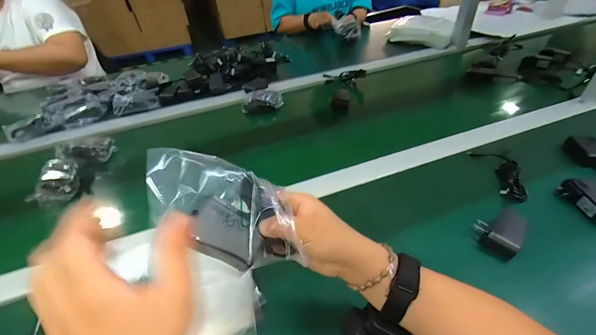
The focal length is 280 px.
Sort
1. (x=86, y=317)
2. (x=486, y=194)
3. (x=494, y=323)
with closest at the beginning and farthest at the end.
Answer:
1. (x=86, y=317)
2. (x=494, y=323)
3. (x=486, y=194)

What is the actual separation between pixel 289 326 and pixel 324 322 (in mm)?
45

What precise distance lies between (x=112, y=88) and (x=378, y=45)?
1.130m

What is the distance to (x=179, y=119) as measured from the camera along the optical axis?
2.704 ft

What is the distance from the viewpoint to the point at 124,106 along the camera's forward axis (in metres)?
0.804

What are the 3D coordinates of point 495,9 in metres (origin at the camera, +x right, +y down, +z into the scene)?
(0.930, -0.745, 1.331)

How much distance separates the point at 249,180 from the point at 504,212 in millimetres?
440

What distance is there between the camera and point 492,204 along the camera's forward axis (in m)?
0.494

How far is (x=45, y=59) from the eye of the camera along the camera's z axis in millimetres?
964

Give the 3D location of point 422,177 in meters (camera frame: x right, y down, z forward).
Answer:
(0.250, 0.019, 0.569)

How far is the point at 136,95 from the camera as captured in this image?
0.821 meters

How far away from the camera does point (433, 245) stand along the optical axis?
598 millimetres

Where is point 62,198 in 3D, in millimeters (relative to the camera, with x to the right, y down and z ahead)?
(-477, 64, 571)

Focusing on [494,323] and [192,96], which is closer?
[494,323]

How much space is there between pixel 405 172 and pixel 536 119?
61.5cm

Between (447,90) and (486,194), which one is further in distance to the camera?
(447,90)

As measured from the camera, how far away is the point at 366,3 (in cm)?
130.9

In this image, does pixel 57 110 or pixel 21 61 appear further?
pixel 21 61

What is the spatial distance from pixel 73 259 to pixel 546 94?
1109 mm

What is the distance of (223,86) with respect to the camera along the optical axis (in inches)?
34.46

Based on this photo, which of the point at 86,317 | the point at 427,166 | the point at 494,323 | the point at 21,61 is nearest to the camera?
the point at 86,317

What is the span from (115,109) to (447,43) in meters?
1.141

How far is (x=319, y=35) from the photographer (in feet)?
3.979
